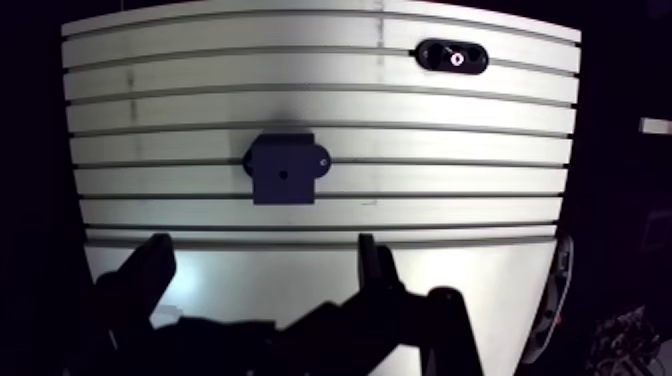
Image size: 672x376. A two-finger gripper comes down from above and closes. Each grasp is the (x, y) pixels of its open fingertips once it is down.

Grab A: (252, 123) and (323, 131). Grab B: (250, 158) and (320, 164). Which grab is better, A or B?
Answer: B

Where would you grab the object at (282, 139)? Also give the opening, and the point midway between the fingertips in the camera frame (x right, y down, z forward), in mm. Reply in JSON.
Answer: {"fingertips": [[249, 167], [320, 166]], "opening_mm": 90, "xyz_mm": [-59, -39, 480]}

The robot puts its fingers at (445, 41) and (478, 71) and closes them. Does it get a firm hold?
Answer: No

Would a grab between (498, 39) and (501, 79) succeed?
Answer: No

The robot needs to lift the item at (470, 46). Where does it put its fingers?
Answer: [[457, 35], [458, 78]]

